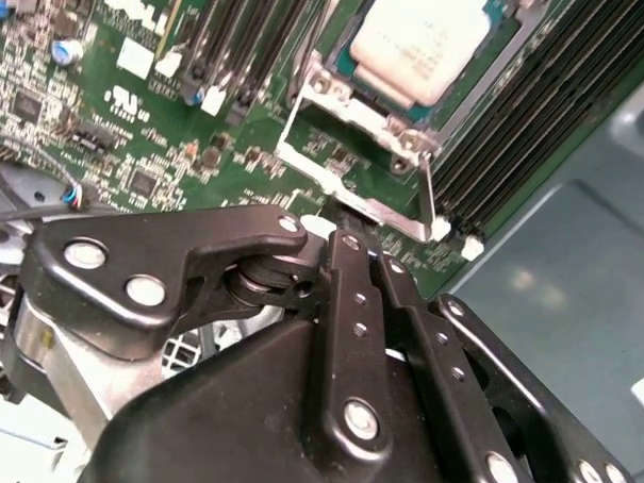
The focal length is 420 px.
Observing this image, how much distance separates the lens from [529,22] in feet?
0.545

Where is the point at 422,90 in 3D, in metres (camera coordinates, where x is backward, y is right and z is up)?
(-0.174, 0.041, 0.062)

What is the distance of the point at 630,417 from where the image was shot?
0.124m

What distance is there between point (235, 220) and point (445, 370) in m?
0.058

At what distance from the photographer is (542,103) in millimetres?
181

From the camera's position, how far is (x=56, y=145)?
195 millimetres

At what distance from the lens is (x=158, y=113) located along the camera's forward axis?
0.188 m

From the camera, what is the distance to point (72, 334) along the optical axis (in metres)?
0.067

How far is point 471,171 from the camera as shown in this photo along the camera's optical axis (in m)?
0.196

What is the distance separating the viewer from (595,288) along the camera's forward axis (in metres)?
0.153

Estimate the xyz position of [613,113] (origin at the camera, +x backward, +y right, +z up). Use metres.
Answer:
(-0.185, 0.127, 0.056)

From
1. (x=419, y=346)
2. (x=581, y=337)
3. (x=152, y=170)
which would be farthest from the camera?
(x=152, y=170)

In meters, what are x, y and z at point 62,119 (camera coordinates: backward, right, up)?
(-0.188, -0.118, 0.055)

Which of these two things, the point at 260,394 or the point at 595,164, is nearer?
the point at 260,394

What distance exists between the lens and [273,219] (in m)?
0.111

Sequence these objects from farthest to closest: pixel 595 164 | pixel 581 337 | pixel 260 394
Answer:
pixel 595 164 > pixel 581 337 > pixel 260 394

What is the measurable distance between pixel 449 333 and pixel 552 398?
2.9cm

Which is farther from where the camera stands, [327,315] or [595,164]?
[595,164]

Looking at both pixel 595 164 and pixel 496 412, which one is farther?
pixel 595 164

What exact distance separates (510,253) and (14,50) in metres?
0.238

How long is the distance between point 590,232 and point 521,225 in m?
0.040

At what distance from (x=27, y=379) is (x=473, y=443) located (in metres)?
0.081

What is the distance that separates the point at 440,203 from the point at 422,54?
0.068m
